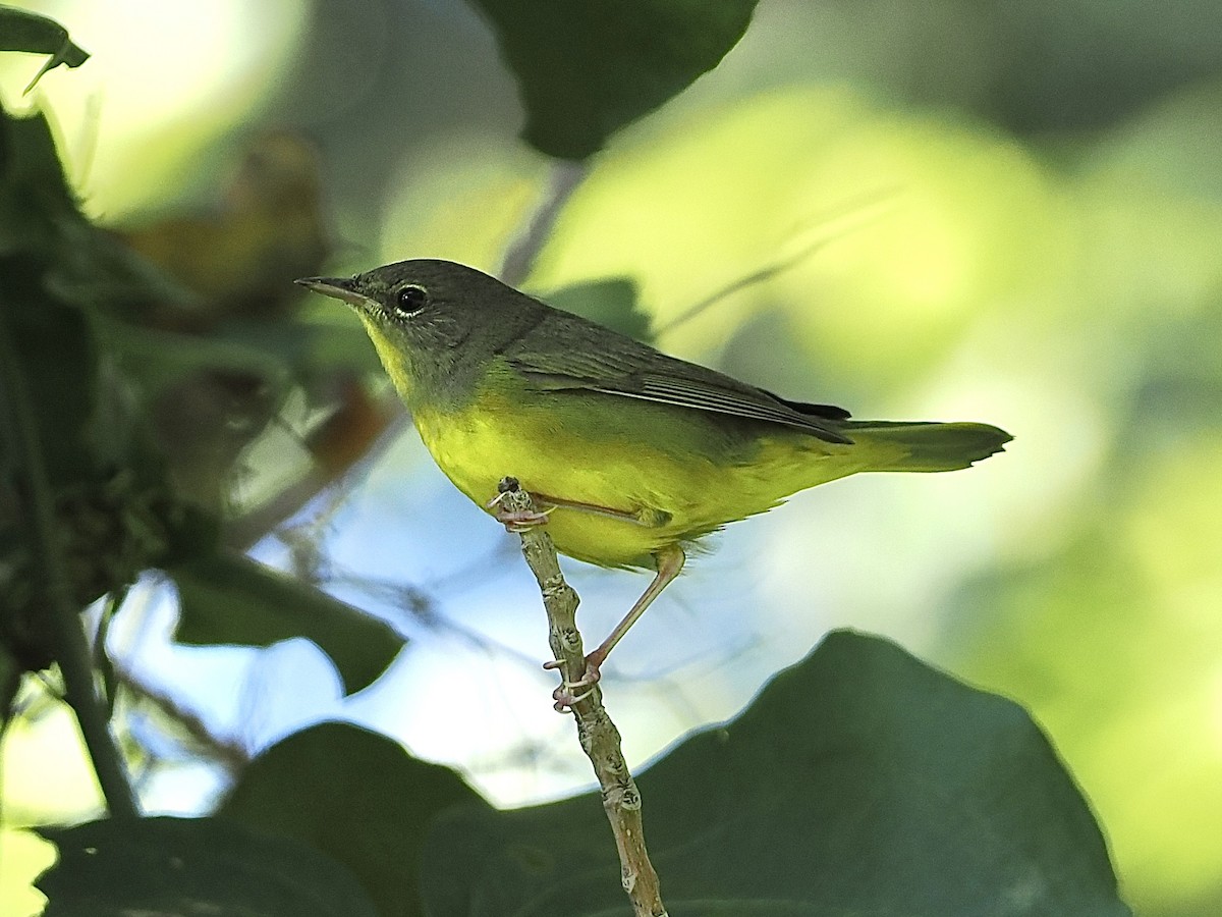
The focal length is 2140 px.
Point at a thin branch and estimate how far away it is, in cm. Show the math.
Location: (781, 261)
Edges: (656, 336), (891, 192)
Apparent size = √((891 - 656)² + (336 - 192)²) = 276 px
Actual size ≈ 5.0 cm
Distance from the camera = focal length × actual size / apparent size = 2140 × 5.0 / 276 = 38.8 cm
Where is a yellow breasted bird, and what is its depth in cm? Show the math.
Location: (610, 421)
Edges: (301, 283), (996, 450)
Apparent size = √((996 - 301)² + (450 - 283)²) = 715 px
Actual size ≈ 13.0 cm
Distance from the camera = focal length × actual size / apparent size = 2140 × 13.0 / 715 = 38.9 cm
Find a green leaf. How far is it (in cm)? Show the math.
Location: (277, 616)
Edges: (170, 575), (397, 653)
Apparent size = √((397 - 170)² + (653 - 575)²) = 240 px
Actual size ≈ 4.2 cm
Distance from the camera = focal length × actual size / apparent size = 2140 × 4.2 / 240 = 37.5 cm
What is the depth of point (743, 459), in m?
0.395
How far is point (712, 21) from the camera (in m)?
0.315
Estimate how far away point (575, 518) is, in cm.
37.4
